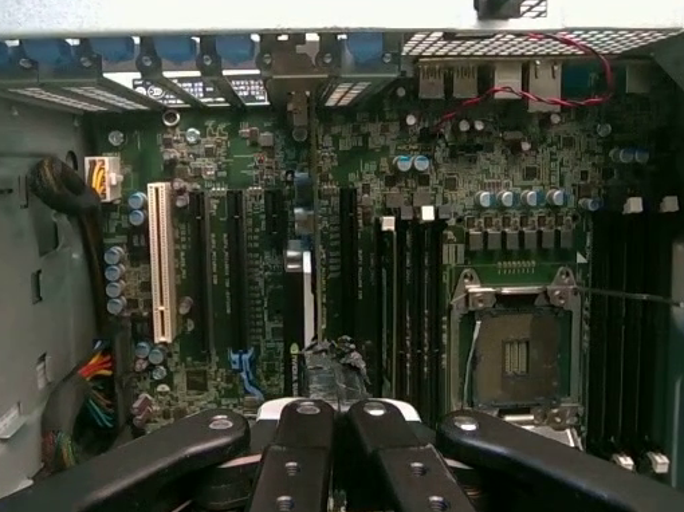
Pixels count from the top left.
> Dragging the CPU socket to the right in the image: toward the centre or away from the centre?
away from the centre
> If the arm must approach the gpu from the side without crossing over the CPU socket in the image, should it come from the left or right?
left
